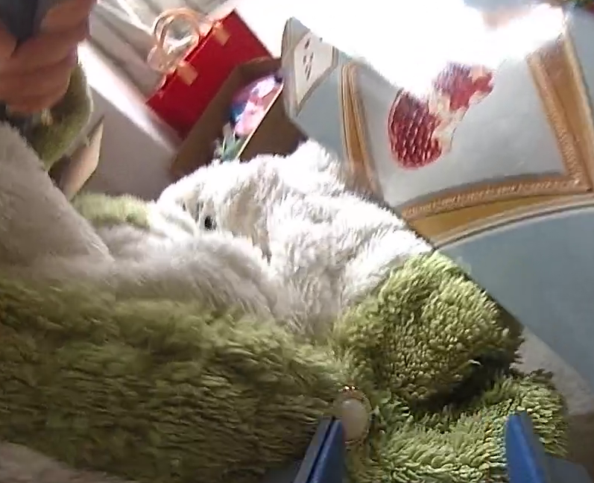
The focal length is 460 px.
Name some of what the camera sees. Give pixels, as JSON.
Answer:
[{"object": "red bag", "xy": [206, 65]}]

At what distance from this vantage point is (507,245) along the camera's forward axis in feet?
0.537

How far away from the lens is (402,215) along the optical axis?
0.204 m

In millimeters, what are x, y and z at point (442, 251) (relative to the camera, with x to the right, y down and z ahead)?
(60, 4, 182)

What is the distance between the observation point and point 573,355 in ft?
0.426

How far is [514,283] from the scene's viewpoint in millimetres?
155

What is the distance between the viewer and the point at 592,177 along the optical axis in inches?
6.10

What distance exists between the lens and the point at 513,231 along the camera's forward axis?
165 mm

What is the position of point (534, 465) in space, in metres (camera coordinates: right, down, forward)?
(0.047, 0.046, 0.076)

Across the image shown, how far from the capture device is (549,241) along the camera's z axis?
6.07 inches

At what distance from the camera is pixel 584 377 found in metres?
0.125
